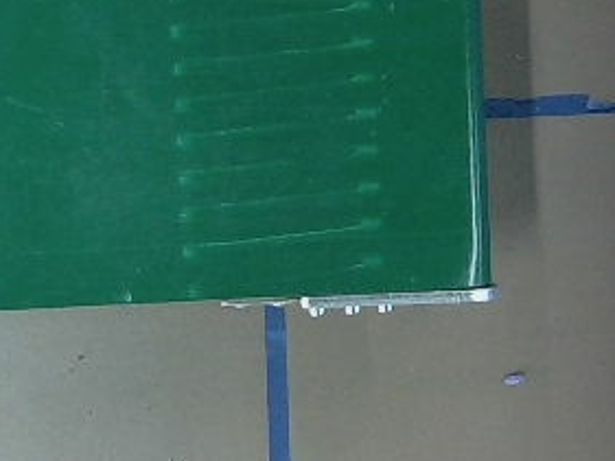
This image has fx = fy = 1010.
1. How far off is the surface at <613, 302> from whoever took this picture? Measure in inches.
Depth: 19.4 inches.
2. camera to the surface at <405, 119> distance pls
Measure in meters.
Close to 0.411 meters.
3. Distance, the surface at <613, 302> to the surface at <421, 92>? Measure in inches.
The distance is about 6.2 inches.
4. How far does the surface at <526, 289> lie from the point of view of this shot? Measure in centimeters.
I'd estimate 48.9 centimeters.
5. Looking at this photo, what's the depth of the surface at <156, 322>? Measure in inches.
19.0 inches from the camera.
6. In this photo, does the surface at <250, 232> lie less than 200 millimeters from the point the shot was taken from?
no
